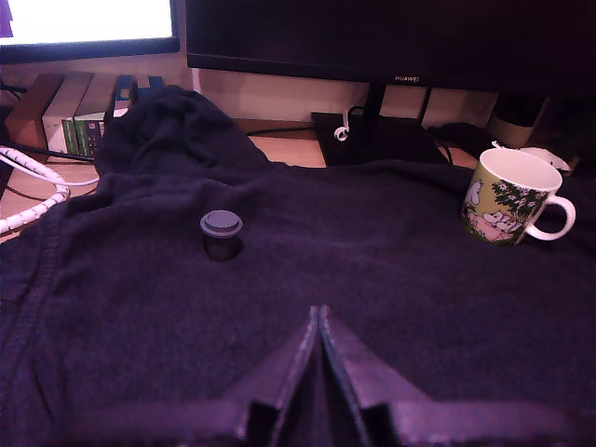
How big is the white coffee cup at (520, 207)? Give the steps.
True size ≈ 10.2 cm
Edge pixels: (507, 244), (538, 157)
Size in pixels = √((538 − 507)² + (244 − 157)²) = 92 px
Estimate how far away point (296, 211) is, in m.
0.46
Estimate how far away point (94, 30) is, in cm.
42.5
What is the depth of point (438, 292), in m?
0.39
